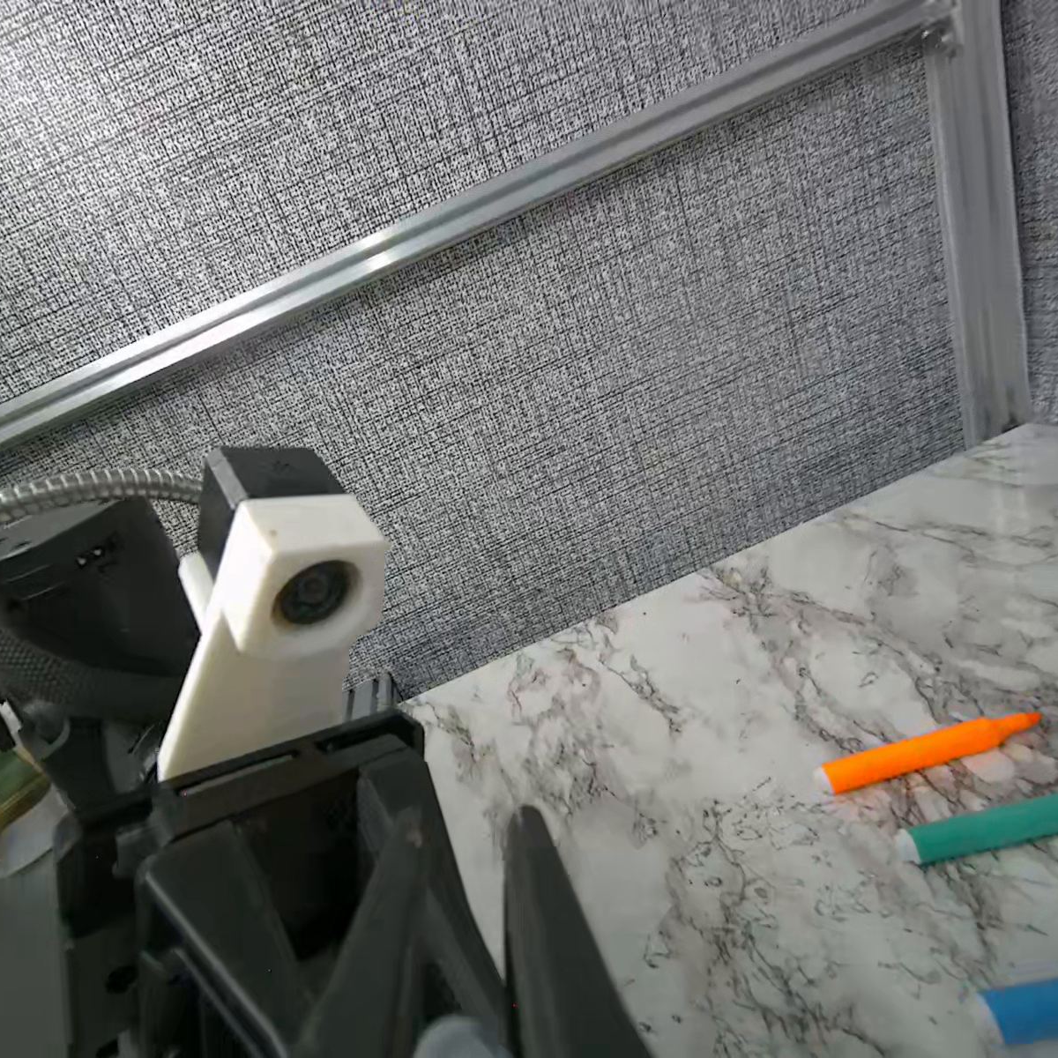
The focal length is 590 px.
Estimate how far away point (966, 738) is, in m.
0.332
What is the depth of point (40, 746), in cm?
21.3
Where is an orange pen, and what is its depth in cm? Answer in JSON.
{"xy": [976, 736], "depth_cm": 33.1}
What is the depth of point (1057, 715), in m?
0.335
